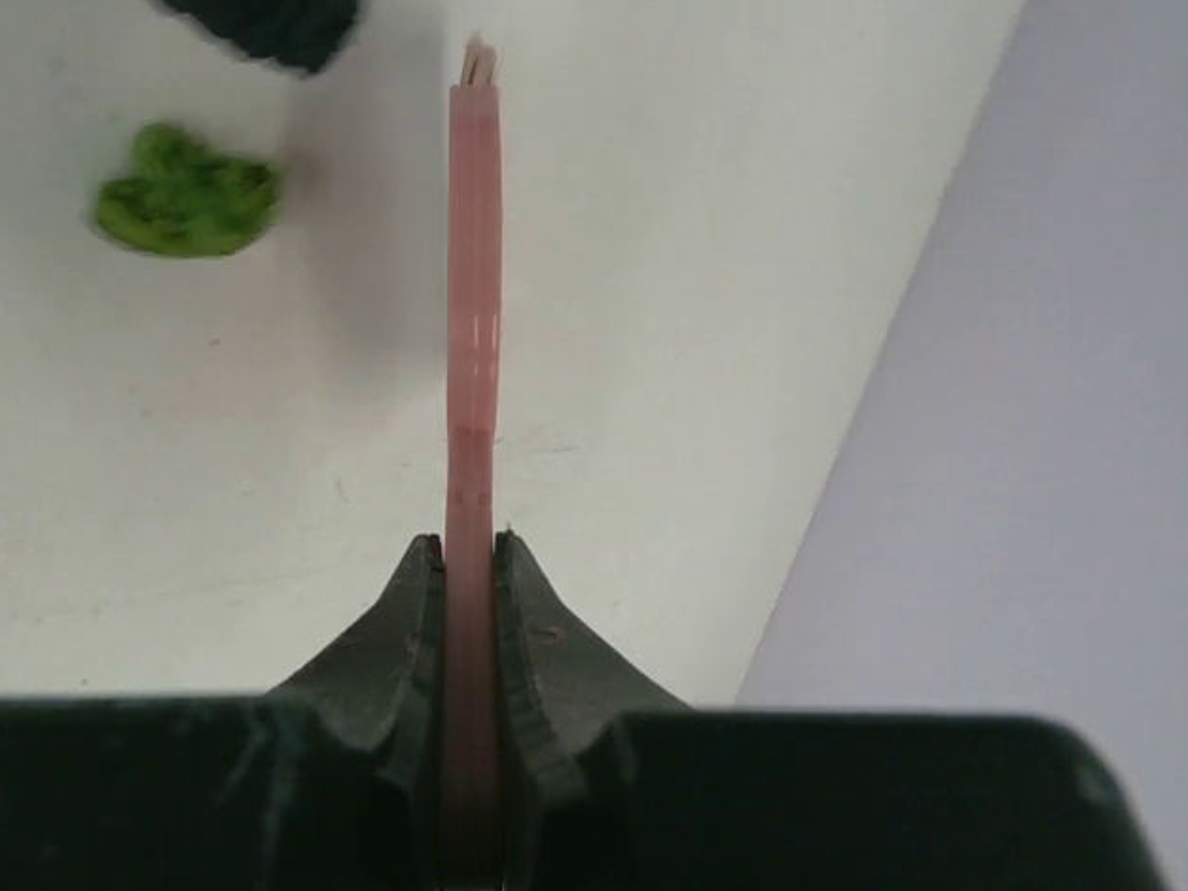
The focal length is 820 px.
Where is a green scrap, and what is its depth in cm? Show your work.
Position in the image: (190, 209)
Edges: (130, 176), (262, 232)
Span in the image = √((262 - 130)² + (232 - 176)²) = 143 px
Physical span ≈ 3.7 cm
Distance from the camera = focal length · physical span / span in the image = 820 · 3.7 / 143 = 21.2 cm
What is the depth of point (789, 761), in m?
0.033
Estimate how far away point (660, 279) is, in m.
0.349
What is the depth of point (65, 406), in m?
0.237
